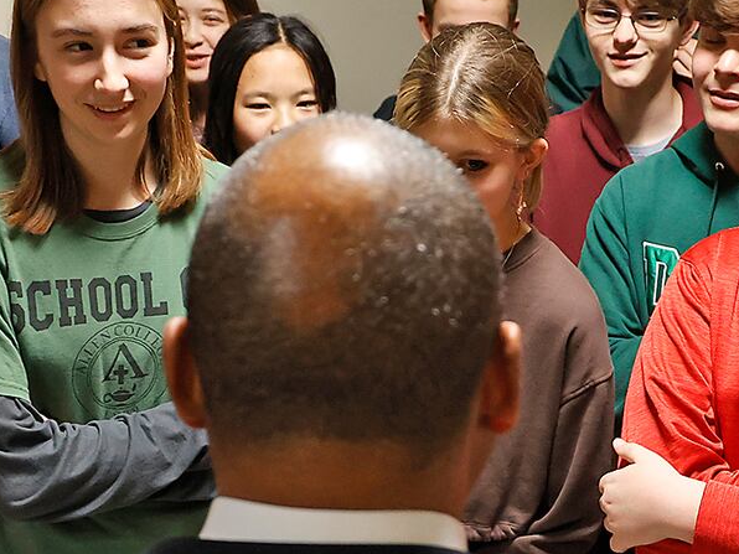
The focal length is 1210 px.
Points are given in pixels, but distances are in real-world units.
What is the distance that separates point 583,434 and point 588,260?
41 cm

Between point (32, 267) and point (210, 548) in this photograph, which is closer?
point (210, 548)

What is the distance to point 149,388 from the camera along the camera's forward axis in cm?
169

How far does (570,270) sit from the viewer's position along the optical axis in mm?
1702

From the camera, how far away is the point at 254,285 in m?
0.71

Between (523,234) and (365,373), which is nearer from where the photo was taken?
(365,373)

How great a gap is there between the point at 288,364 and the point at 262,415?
38 millimetres

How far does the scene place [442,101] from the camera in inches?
66.8

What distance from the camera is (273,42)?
2.28 m

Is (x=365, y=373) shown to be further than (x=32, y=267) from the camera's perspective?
No

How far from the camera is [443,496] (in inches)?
29.0

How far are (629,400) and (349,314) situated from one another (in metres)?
0.87

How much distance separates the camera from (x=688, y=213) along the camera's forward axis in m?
1.87

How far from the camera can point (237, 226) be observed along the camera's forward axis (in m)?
0.72

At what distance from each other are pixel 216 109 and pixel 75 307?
74 centimetres

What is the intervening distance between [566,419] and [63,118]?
80 centimetres

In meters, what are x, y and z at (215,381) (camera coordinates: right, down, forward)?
(-0.09, 0.06, 0.73)

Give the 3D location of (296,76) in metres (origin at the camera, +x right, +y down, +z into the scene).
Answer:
(-0.13, -0.36, 2.26)

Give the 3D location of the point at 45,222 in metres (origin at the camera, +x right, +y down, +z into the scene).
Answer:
(-0.43, -0.07, 1.65)

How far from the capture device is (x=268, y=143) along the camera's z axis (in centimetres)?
76

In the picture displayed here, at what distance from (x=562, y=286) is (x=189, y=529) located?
0.62 meters
